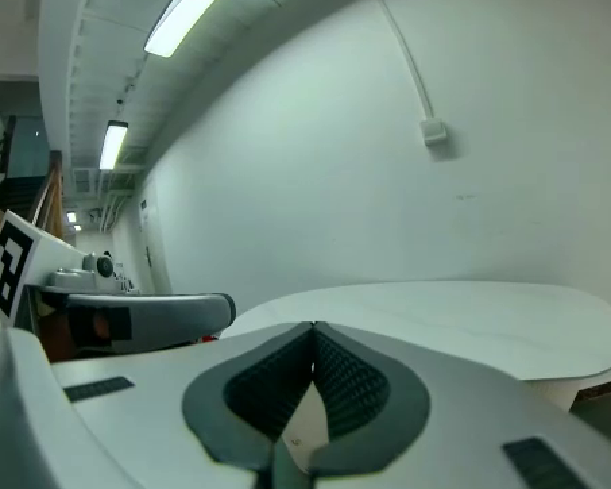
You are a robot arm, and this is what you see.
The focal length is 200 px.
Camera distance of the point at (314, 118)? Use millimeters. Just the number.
860

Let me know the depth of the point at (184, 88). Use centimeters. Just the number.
148.6

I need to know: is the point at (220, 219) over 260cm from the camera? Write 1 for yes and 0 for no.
0

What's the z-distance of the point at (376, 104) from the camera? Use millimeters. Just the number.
689

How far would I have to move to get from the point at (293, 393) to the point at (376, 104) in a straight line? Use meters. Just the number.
0.930

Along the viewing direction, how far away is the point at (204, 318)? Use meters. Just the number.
0.118

